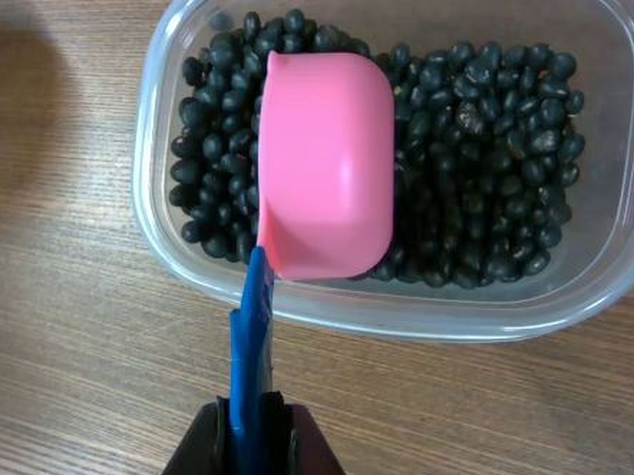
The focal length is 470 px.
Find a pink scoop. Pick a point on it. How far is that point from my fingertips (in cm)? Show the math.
Where the fingertips would meet: at (256, 428), depth ≈ 9.5 cm
Pink scoop: at (327, 98), depth ≈ 12.3 cm
Ahead = object depth − fingertip depth = 12.3 − 9.5 = 2.8 cm
Right of the fingertips ≈ 1.9 cm
Down from the fingertips ≈ -7.7 cm
Total distance = √(ahead² + right² + down²) = √(2.8² + 1.9² + (-7.7)²) = 8.4 cm
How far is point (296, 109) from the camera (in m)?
0.124
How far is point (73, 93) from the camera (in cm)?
26.1
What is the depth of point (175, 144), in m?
0.168
